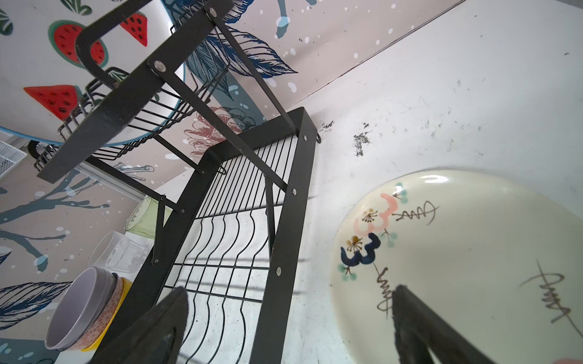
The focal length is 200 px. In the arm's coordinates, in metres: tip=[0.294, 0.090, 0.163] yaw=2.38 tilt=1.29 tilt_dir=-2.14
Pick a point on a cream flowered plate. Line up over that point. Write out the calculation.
Cream flowered plate: pixel (456, 234)
Going straight down, the gripper lands at: (376, 338)
Gap right in the picture ≈ 0.094 m
Gap up in the picture ≈ 0.067 m
Picture right, in the arm's axes = (cos(yaw), sin(yaw)) = (cos(2.38), sin(2.38)) = (-0.724, 0.690)
Picture up, in the arm's axes = (-sin(yaw), cos(yaw)) = (-0.690, -0.724)
Move = gap right * picture right + gap up * picture up = 0.094 * (-0.724, 0.690) + 0.067 * (-0.690, -0.724) = (-0.114, 0.016) m
Target = tip + move = (0.294, 0.090) + (-0.114, 0.016) = (0.180, 0.106) m
Distance to move = sqrt((-0.114)^2 + 0.016^2) = 0.115 m
Lined up before the move (within 0.02 m)? 0.115 >= 0.02, so no
